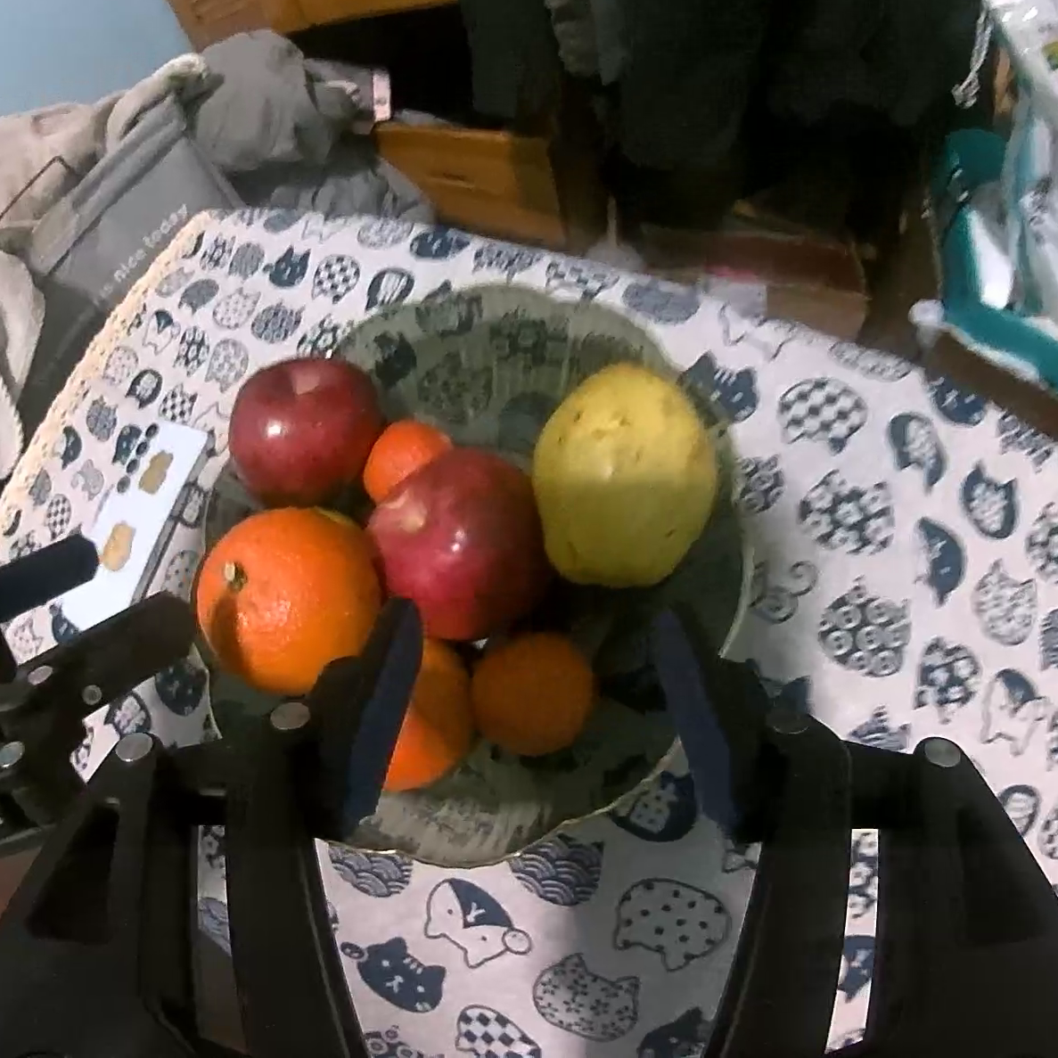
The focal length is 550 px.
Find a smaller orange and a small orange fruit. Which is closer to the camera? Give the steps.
Smaller orange: pixel (408, 444), depth: about 23.6 cm
Small orange fruit: pixel (532, 685), depth: about 17.8 cm
Comparison: 17.8 < 23.6
Closer to the camera: small orange fruit
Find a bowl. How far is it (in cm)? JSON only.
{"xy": [478, 364], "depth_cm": 28.8}
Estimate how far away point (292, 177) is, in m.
0.651
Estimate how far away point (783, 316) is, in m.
0.550
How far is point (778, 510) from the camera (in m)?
0.212
